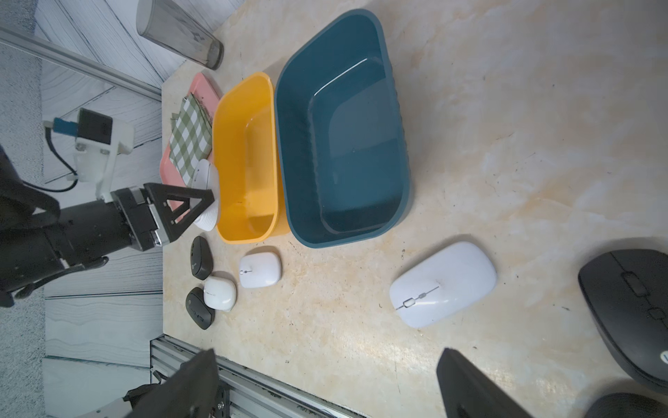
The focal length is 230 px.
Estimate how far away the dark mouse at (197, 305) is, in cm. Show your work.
Actual size ≈ 8.3 cm
Edge pixels: (190, 292), (209, 326)
Size in pixels = √((209 − 190)² + (326 − 292)²) = 39 px
Depth = focal length × actual size ÷ size in pixels = 230 × 8.3 ÷ 39 = 48.9 cm
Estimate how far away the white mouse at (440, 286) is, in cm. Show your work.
Actual size ≈ 11.0 cm
Edge pixels: (397, 312), (488, 258)
Size in pixels = √((488 − 397)² + (312 − 258)²) = 106 px
Depth = focal length × actual size ÷ size in pixels = 230 × 11.0 ÷ 106 = 23.9 cm
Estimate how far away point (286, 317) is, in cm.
39.7
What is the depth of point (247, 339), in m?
0.45
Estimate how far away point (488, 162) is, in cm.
23.9
